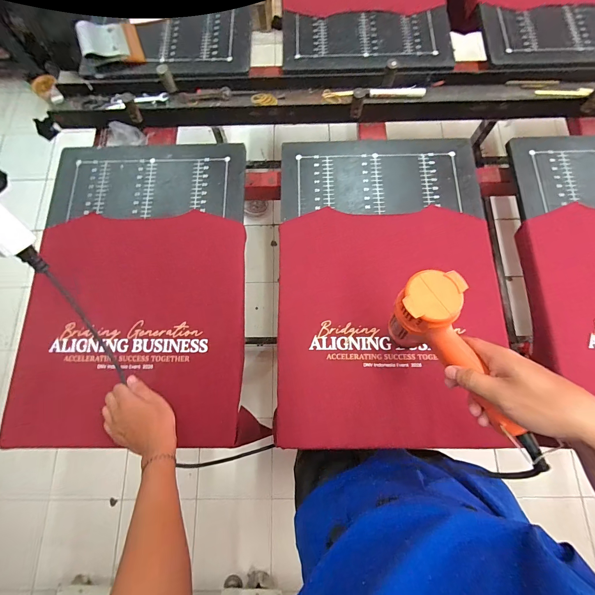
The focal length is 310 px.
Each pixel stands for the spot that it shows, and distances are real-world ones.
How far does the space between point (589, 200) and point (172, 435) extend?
89.7 cm

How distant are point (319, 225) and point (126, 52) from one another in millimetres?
620

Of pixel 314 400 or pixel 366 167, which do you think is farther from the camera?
pixel 366 167

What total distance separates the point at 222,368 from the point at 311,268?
0.247 meters

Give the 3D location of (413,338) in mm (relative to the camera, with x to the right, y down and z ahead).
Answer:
(151, 54, 400)

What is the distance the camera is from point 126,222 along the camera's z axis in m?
0.620

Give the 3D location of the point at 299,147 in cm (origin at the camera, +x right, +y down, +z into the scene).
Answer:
(0.4, -32.3, 66.0)

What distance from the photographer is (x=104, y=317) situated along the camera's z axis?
0.565 meters

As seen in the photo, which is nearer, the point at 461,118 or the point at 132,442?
the point at 132,442

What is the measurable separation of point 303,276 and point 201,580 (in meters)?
1.376

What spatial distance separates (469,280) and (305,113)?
50.2 cm

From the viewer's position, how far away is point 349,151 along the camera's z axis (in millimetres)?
655

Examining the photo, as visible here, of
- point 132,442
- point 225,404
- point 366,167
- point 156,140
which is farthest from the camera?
point 156,140

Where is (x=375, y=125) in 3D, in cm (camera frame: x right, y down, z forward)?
(17.3, -38.1, 67.5)

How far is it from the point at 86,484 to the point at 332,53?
2015mm

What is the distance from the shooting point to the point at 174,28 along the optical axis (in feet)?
2.520

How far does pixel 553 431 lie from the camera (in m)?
0.261

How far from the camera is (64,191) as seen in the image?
0.641 metres

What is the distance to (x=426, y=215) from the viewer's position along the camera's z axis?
23.54 inches

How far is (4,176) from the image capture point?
1.789 m

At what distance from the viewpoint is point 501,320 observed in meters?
0.535

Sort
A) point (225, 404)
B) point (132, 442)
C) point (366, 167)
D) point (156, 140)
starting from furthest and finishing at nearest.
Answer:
point (156, 140), point (366, 167), point (225, 404), point (132, 442)
